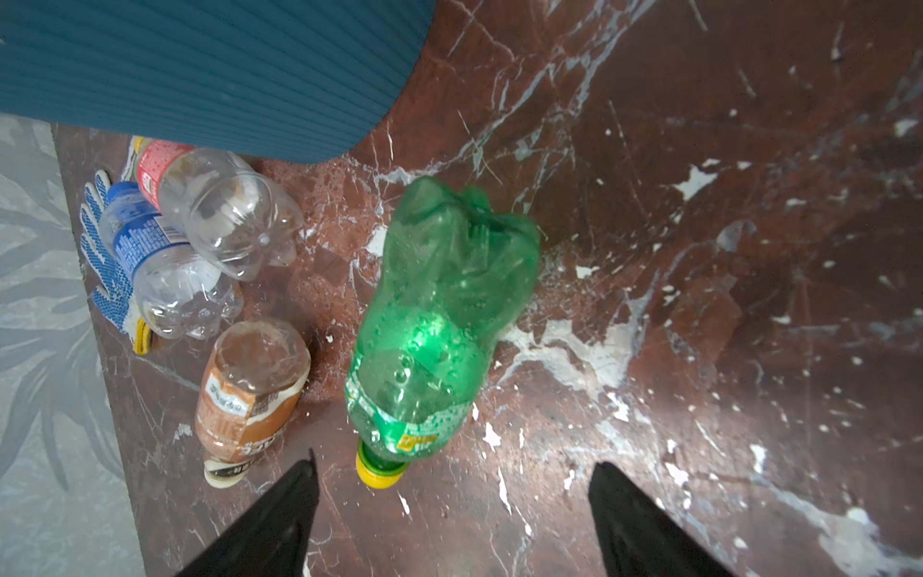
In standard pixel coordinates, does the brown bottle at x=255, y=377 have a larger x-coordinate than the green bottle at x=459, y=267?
no
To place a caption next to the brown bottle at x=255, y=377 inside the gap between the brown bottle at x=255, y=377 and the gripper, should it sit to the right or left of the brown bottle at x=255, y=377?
right
